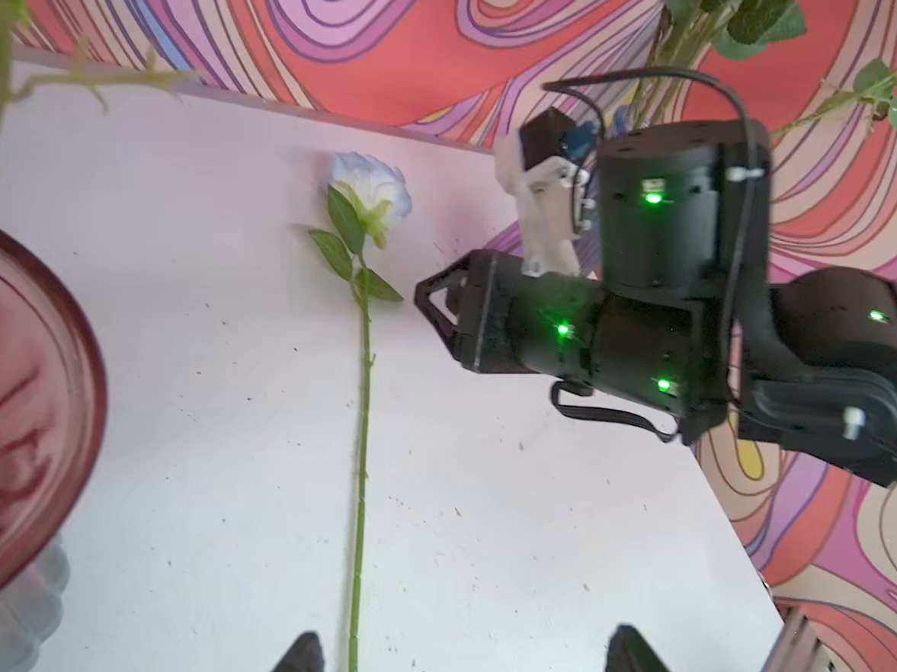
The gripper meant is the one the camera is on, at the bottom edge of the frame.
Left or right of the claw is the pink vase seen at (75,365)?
The pink vase seen at (75,365)? left.
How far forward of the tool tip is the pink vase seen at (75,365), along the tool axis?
Close to 5 cm.
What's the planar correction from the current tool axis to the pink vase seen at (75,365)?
Move 9 cm to the left and 4 cm up.
